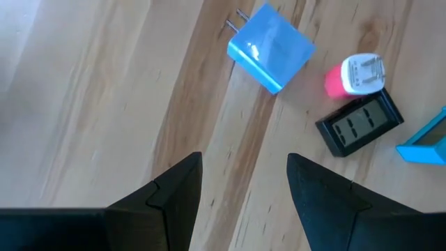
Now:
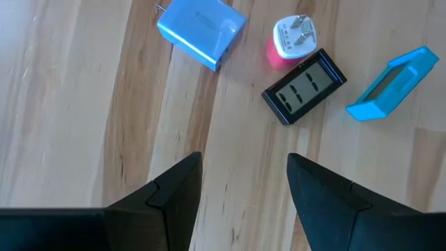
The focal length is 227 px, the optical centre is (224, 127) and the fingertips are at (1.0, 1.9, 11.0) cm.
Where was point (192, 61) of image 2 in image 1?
[251, 80]
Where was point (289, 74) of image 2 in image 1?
[346, 107]
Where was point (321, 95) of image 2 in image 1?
[376, 132]
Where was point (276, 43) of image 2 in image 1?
[343, 78]
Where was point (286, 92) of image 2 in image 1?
[342, 124]
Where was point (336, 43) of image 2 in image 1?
[394, 81]
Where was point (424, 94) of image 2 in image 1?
out of view
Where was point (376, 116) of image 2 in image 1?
[432, 162]
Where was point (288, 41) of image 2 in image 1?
[357, 78]
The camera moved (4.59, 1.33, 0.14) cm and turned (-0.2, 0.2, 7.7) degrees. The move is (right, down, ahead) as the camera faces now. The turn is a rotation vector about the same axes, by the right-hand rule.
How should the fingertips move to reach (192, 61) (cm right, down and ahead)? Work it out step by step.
Same point in image 1: (251, 80)
Lens distortion: small
Without the rotation = (251, 80) rotated by (0.2, -0.2, -7.7) degrees = (244, 76)
Shift in x = 244 - 192 = 52 px
Pixels from centre = 244 - 224 = 20 px
Depth = (focal length · move right - pixels from centre · move ahead) / shift = (227 · 4.59 - 20 · 0.14) / 52 = (1041.93 - 2.8) / 52 = 1039.13 / 52 = 20.0 cm
Right of the camera = (x - centre x) · depth / focal length = (192 - 224) · 20.0 / 227 = -2.8 cm
Down from the camera = (y - centre y) · depth / focal length = (61 - 127) · 20.0 / 227 = -5.8 cm
From the fingertips = (right, down, depth) - fingertips = (-2.8, -5.8, 20.0) - (1.0, 1.9, 11.0) = (-3.8, -7.7, 9.0) cm
If I closed now, would that point be between the fingertips? no
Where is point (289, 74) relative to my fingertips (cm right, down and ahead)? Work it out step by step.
Same point in image 1: (346, 107)
Lens distortion: small
Without the rotation = (346, 107) rotated by (0.2, -0.2, -7.7) degrees = (341, 90)
Shift in x = 341 - 289 = 52 px
Pixels from centre = 341 - 224 = 117 px
Depth = (focal length · move right - pixels from centre · move ahead) / shift = (227 · 4.59 - 117 · 0.14) / 52 = (1041.93 - 16.38) / 52 = 1025.55 / 52 = 19.7 cm
Right of the camera = (x - centre x) · depth / focal length = (289 - 224) · 19.7 / 227 = 5.6 cm
Down from the camera = (y - centre y) · depth / focal length = (74 - 127) · 19.7 / 227 = -4.6 cm
From the fingertips = (right, down, depth) - fingertips = (5.6, -4.6, 19.7) - (1.0, 1.9, 11.0) = (4.6, -6.5, 8.7) cm
If I closed now, would that point be between the fingertips? no
